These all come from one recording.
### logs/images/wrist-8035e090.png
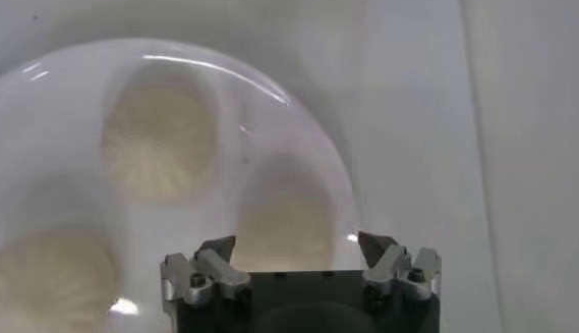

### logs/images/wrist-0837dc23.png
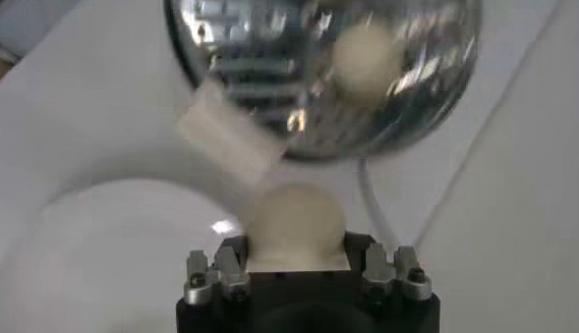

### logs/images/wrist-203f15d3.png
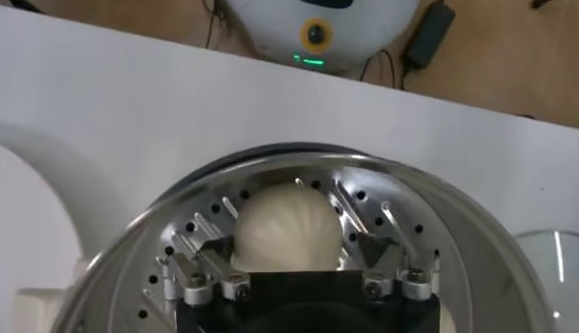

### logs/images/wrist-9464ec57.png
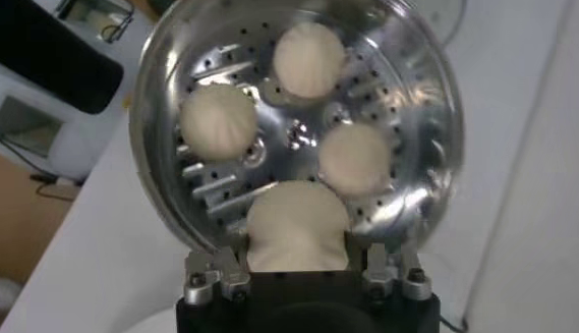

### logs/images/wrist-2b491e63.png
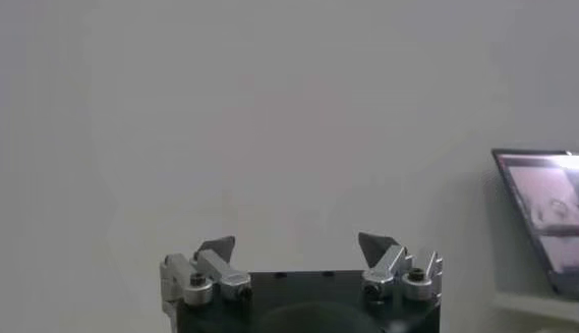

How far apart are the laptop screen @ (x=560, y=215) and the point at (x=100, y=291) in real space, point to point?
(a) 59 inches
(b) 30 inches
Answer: b
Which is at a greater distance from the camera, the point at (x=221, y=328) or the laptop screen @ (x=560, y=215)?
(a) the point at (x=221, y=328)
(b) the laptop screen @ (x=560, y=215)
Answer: b
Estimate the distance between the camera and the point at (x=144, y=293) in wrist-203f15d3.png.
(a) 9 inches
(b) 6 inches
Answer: a
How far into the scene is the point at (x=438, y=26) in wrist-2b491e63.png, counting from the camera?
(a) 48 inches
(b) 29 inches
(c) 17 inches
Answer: b
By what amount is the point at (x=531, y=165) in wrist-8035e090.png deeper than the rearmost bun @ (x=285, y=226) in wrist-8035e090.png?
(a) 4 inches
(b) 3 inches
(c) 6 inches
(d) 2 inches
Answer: b
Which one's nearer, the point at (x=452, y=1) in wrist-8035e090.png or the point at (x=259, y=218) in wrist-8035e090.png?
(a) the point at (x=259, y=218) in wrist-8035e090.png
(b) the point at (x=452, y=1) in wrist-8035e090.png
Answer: a
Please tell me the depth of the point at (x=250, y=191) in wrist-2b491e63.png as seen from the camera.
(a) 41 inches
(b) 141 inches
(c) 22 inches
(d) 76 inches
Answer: c
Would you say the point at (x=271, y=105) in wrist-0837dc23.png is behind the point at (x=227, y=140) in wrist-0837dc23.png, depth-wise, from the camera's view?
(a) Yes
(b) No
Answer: a
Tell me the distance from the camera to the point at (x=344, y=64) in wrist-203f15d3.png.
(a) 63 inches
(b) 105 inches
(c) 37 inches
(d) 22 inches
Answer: c
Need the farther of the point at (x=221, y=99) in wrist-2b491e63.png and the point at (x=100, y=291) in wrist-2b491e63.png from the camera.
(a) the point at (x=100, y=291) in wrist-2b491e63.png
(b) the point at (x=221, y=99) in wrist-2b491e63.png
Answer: b
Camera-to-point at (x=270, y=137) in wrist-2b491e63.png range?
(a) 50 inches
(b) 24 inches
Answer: b
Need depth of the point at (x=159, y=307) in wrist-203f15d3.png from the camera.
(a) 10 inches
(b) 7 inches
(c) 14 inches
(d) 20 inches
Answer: a
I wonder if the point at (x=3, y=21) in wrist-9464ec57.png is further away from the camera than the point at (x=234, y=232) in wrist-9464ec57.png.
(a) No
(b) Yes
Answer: b
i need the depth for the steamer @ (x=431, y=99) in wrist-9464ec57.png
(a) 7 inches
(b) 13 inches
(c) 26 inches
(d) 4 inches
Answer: b
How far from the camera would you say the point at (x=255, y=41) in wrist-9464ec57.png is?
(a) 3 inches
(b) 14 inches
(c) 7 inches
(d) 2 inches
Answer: b
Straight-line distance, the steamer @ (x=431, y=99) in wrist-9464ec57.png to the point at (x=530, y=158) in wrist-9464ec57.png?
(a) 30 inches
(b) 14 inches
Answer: b
